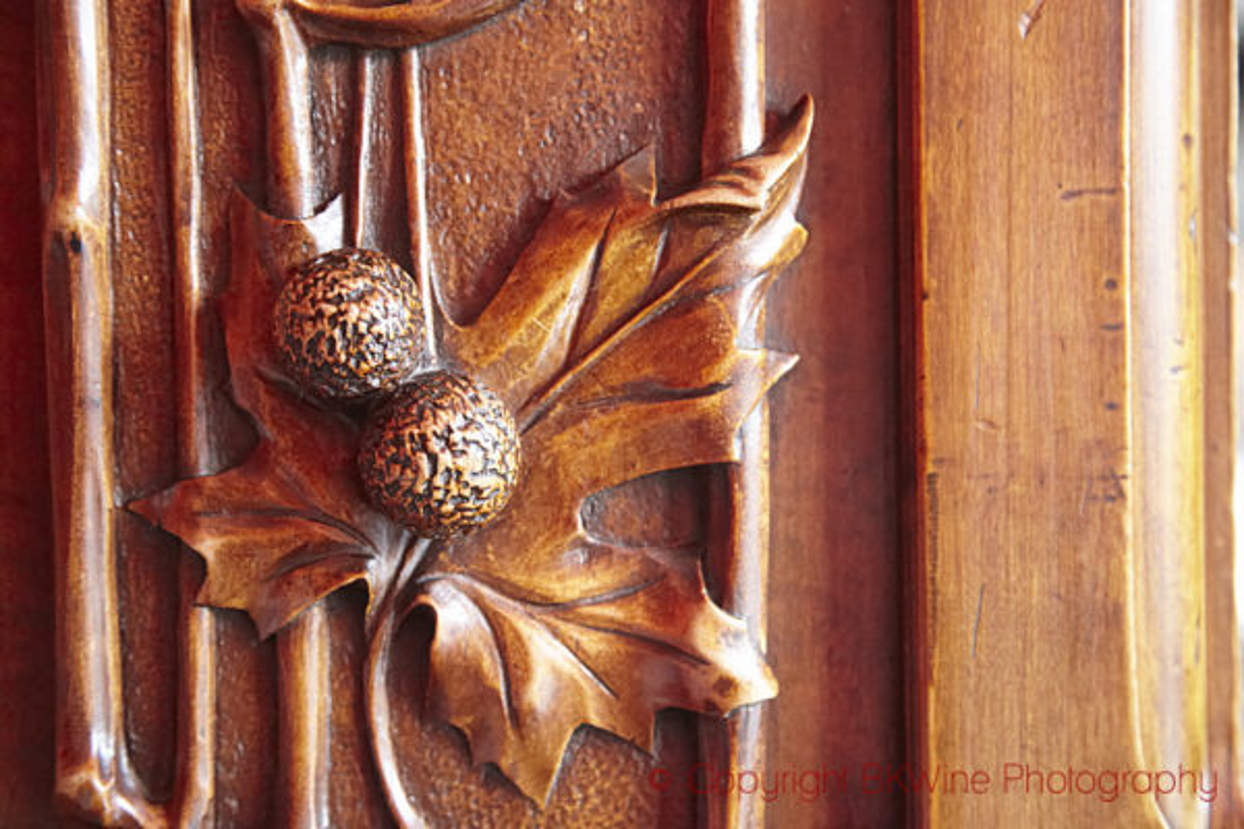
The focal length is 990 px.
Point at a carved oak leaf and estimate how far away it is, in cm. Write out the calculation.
Pixel: (587, 432)
Edge pixels: (370, 711), (811, 108)
Apparent size = √((811 − 370)² + (711 − 108)²) = 747 px
Actual size ≈ 14.6 cm
Depth = focal length × actual size ÷ apparent size = 990 × 14.6 ÷ 747 = 19.3 cm
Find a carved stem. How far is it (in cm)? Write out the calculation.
Pixel: (419, 193)
Edge pixels: (409, 50), (430, 353)
Apparent size = √((430 − 409)² + (353 − 50)²) = 304 px
Actual size ≈ 6.0 cm
Depth = focal length × actual size ÷ apparent size = 990 × 6.0 ÷ 304 = 19.5 cm
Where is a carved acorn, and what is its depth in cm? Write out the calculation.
Pixel: (440, 454)
Edge pixels: (397, 521), (486, 390)
Apparent size = √((486 − 397)² + (521 − 390)²) = 158 px
Actual size ≈ 2.8 cm
Depth = focal length × actual size ÷ apparent size = 990 × 2.8 ÷ 158 = 17.5 cm
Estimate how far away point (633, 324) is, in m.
0.19
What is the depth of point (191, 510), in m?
0.20
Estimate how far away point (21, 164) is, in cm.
21.0
